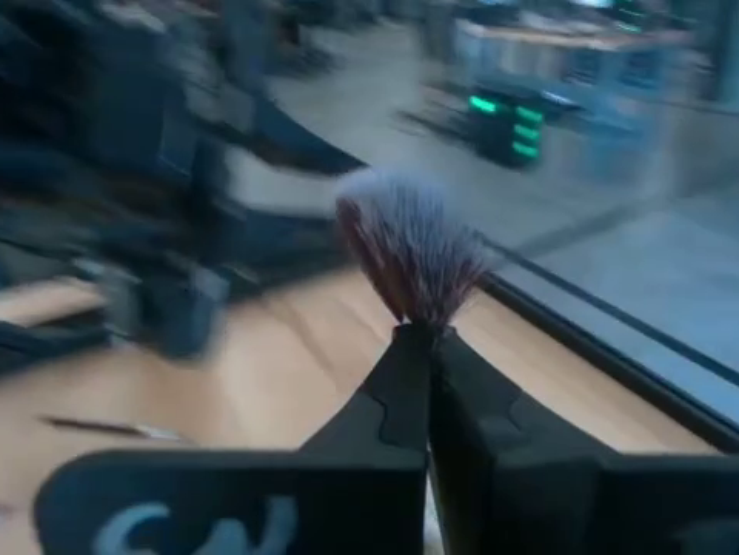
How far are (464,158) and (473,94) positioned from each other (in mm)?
502

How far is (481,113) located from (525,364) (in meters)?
3.583

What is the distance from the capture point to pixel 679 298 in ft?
7.262

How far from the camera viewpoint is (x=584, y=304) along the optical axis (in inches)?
87.72

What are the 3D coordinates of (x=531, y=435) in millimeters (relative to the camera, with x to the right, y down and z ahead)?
(21, 20, 64)

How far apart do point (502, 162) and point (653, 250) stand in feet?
4.878

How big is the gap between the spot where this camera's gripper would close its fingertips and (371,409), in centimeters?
4.0

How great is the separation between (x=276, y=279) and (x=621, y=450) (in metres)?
0.471

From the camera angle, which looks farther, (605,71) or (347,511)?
(605,71)

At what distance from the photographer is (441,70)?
13.359 feet

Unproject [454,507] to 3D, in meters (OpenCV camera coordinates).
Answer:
(0.013, 0.035, 0.077)

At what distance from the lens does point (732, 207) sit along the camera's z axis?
114.13 inches

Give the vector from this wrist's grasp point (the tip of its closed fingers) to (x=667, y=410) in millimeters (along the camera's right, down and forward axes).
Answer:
(281, 112, 379)

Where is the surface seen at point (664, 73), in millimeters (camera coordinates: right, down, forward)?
(1854, -1284, 3125)

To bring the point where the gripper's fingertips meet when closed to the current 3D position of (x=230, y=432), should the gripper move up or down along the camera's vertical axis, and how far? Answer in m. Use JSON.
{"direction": "down", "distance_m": 0.132}

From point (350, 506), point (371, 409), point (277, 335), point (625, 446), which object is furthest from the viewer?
point (277, 335)

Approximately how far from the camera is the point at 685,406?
0.480 meters

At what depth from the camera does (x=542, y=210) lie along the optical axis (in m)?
3.093

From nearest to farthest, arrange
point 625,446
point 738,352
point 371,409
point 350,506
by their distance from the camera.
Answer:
point 350,506 → point 371,409 → point 625,446 → point 738,352

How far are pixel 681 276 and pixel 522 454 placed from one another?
274.0 cm

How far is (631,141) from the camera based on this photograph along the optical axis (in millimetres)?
3313

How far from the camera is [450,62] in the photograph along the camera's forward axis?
399.3 cm

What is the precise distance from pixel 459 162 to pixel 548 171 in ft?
2.146

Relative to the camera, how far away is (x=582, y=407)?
50.3 centimetres

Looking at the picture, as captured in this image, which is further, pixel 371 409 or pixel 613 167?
pixel 613 167

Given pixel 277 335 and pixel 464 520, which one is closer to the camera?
pixel 464 520

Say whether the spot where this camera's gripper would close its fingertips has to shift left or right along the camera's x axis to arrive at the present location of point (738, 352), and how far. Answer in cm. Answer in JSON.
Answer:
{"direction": "right", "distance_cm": 139.4}
